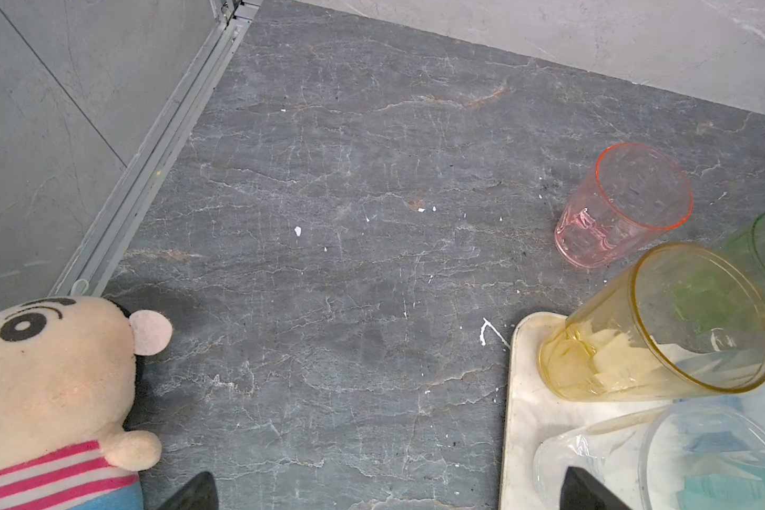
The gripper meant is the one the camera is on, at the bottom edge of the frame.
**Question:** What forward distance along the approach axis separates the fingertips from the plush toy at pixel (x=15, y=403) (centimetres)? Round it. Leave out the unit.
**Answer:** 9

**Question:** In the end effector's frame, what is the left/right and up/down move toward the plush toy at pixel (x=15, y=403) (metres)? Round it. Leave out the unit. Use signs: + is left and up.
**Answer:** (+0.21, -0.05)

